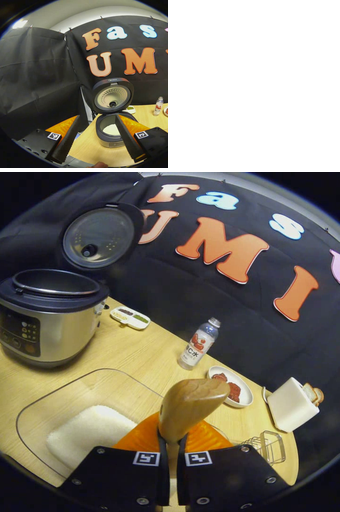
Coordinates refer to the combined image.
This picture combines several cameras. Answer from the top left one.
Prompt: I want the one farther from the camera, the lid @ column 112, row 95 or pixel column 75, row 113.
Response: Pixel column 75, row 113, it's more distant.

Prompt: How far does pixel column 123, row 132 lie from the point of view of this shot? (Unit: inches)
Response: Roughly 3.1 inches.

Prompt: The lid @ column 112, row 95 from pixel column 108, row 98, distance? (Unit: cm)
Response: Straight line: 3.3 centimeters.

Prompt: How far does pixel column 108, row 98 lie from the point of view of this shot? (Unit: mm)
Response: I'd say 384 millimeters.

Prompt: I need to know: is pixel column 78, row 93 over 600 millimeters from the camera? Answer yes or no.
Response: Yes

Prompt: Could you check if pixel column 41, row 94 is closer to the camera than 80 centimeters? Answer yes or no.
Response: Yes

